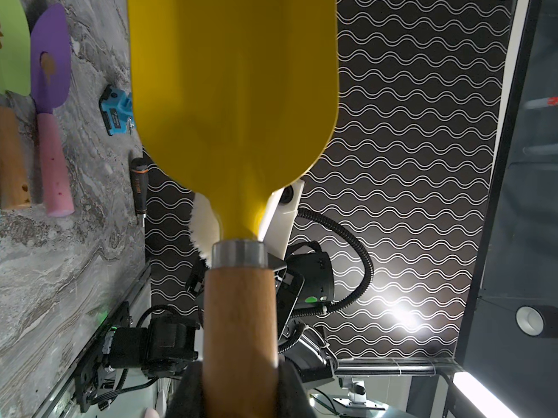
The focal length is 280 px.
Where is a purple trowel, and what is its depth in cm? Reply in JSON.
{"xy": [49, 32], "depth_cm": 30.7}
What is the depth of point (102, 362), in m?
0.463
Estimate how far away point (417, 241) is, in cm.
80.2
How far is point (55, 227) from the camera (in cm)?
35.0
